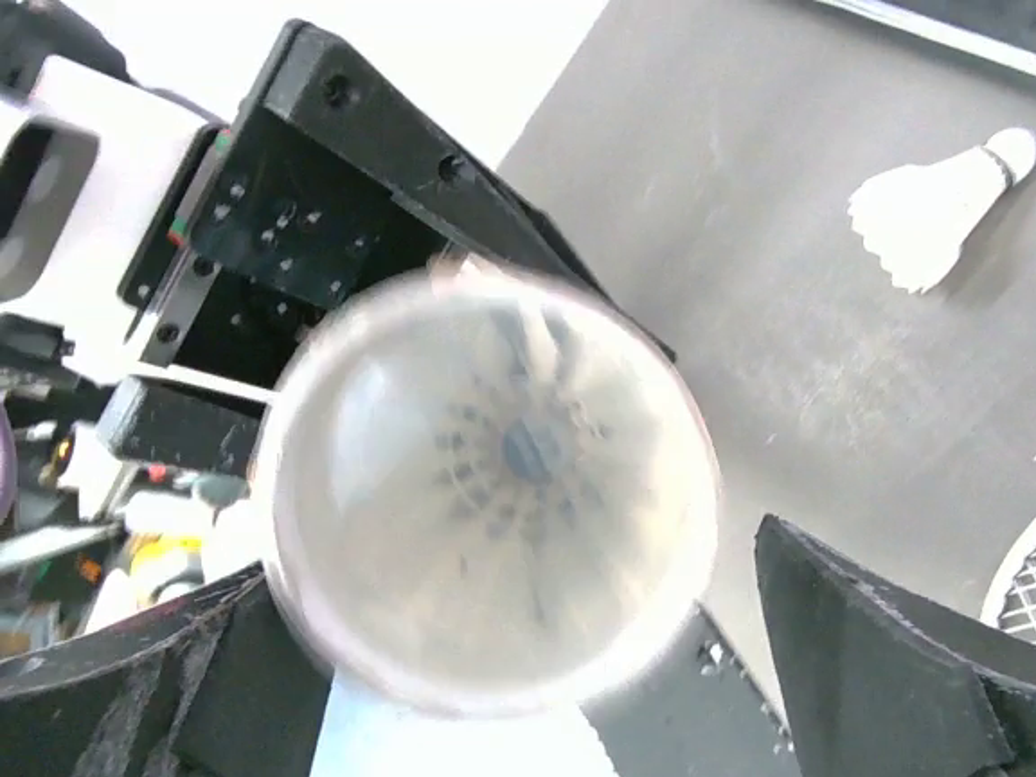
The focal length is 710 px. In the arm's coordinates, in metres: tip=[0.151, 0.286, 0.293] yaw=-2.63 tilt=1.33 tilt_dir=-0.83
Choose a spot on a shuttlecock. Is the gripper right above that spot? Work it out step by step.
Shuttlecock: pixel (912, 214)
Spot straight below the gripper: (557, 533)
Offset right in the picture ≈ 0.033 m
Offset up in the picture ≈ 0.211 m
Picture right, in the arm's axes = (cos(yaw), sin(yaw)) = (cos(-2.63), sin(-2.63)) = (-0.872, -0.490)
Picture up, in the arm's axes = (-sin(yaw), cos(yaw)) = (0.490, -0.872)
Move = offset right × picture right + offset up × picture up = 0.033 × (-0.872, -0.490) + 0.211 × (0.490, -0.872) = (0.075, -0.200) m
Target = tip + move = (0.151, 0.286) + (0.075, -0.200) = (0.226, 0.086) m
Distance to move = √(0.075² + (-0.200)²) = 0.214 m
Lined up (within 0.02 m)? 0.214 ≥ 0.02, so no
